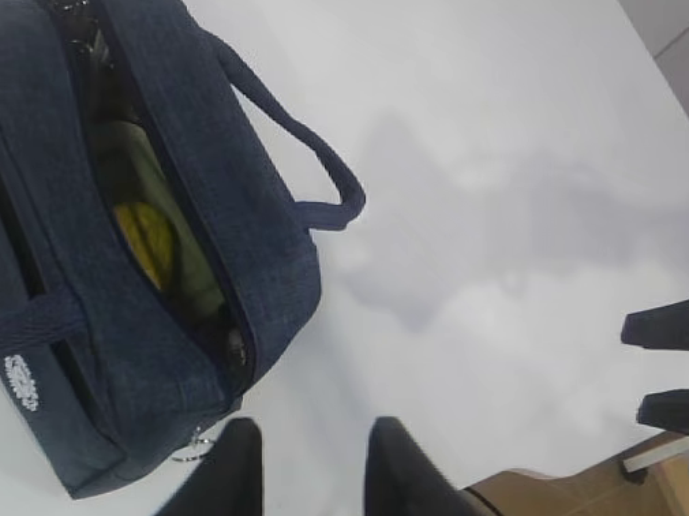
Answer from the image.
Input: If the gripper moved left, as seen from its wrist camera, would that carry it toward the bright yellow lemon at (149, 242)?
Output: yes
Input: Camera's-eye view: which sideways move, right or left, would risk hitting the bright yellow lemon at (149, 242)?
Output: left
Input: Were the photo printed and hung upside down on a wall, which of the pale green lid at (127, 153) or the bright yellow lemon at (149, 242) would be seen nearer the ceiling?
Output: the bright yellow lemon
